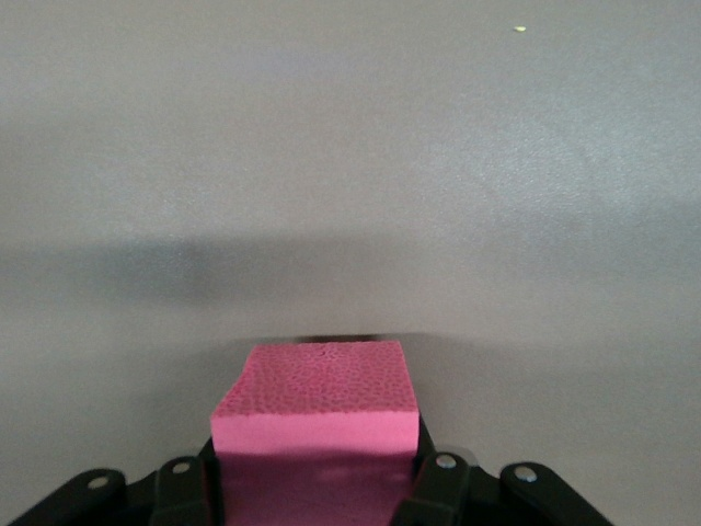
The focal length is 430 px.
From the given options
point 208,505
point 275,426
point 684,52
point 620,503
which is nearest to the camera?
point 208,505

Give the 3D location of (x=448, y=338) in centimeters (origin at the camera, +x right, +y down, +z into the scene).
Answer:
(4.2, 3.3, 18.8)

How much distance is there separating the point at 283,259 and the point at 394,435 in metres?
0.099

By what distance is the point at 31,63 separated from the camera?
0.188 m

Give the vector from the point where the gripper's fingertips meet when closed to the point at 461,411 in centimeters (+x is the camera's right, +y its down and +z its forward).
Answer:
(6.0, 0.7, 2.8)

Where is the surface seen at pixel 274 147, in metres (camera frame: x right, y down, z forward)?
(-0.034, -0.051, 0.184)

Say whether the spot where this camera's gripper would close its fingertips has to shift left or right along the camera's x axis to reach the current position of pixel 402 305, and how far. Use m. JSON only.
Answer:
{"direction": "right", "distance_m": 0.033}

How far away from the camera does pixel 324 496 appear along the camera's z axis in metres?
0.118

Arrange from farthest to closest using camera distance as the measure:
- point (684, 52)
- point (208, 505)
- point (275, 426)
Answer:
point (684, 52) → point (275, 426) → point (208, 505)

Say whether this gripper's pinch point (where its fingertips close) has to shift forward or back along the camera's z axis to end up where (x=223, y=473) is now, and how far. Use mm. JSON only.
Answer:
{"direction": "back", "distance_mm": 42}

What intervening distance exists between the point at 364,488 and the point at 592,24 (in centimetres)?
19.2

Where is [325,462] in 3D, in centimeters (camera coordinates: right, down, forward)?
(-0.7, 5.4, 11.6)

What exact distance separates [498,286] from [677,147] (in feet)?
0.300

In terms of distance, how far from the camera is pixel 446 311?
0.187m

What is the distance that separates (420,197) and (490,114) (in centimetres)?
4.5

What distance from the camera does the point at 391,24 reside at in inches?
6.89

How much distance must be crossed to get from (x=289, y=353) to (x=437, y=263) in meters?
0.074

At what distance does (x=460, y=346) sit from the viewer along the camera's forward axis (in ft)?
0.618

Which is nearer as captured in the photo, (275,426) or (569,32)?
(275,426)

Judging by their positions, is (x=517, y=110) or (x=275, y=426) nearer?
(x=275, y=426)

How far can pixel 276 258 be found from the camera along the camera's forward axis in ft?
0.622

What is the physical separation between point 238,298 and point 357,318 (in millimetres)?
55

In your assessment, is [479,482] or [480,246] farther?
[480,246]

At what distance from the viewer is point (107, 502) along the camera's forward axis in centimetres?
10.0

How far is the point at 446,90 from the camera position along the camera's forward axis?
17.7cm

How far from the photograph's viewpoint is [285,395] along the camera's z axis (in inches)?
4.95

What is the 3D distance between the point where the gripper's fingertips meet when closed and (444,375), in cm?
5.9
